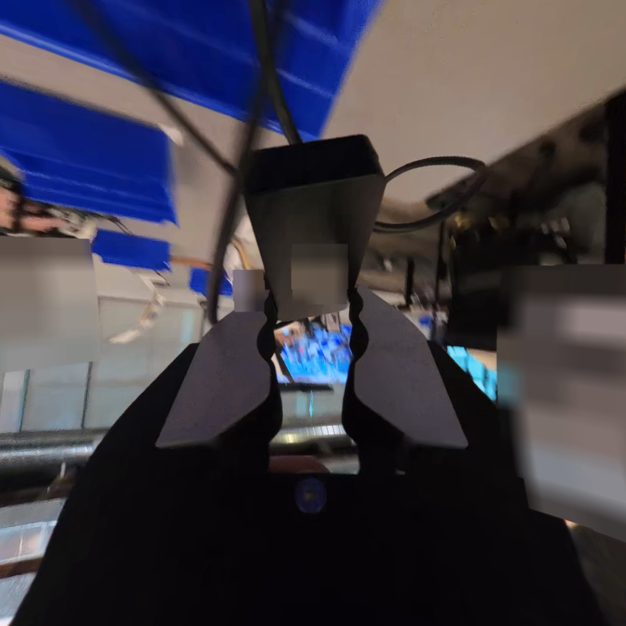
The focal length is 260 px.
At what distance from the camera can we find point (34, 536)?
2.145 m

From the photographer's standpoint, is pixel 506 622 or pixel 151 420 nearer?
pixel 506 622

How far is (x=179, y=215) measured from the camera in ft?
2.704

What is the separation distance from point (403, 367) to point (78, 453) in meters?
4.745

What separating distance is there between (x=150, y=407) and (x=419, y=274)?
3824mm

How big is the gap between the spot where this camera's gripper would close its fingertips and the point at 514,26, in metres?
0.216

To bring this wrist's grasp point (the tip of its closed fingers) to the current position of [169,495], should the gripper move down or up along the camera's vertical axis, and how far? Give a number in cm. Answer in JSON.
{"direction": "down", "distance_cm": 4.5}

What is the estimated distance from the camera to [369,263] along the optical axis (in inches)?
143.88

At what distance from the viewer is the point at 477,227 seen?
204.1 centimetres

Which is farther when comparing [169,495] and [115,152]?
[115,152]

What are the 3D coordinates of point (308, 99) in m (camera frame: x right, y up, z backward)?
(-0.002, 0.110, -0.136)

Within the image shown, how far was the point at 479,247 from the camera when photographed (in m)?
1.515

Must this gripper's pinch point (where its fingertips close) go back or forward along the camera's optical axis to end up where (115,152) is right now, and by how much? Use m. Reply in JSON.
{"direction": "forward", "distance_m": 0.279}

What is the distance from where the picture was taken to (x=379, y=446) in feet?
0.217

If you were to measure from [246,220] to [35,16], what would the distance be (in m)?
0.746

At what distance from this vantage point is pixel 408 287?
331.0 centimetres

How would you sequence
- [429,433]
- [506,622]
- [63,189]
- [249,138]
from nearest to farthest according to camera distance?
[506,622]
[429,433]
[249,138]
[63,189]

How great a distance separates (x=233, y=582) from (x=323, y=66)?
19.3 cm

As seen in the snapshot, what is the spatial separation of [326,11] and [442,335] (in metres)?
1.846

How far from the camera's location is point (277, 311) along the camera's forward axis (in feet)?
0.423

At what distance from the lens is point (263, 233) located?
3.31 inches

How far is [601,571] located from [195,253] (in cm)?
211.1

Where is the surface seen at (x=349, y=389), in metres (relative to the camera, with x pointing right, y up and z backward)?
(0.010, -0.022, -0.075)

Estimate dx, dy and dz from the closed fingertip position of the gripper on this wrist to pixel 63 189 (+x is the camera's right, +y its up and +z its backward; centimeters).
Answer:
(-52.2, 24.8, -40.6)

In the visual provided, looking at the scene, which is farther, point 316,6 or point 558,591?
point 316,6

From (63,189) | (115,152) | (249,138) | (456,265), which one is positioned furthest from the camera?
(456,265)

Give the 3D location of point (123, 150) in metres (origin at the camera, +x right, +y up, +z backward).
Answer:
(-0.308, 0.264, -0.427)
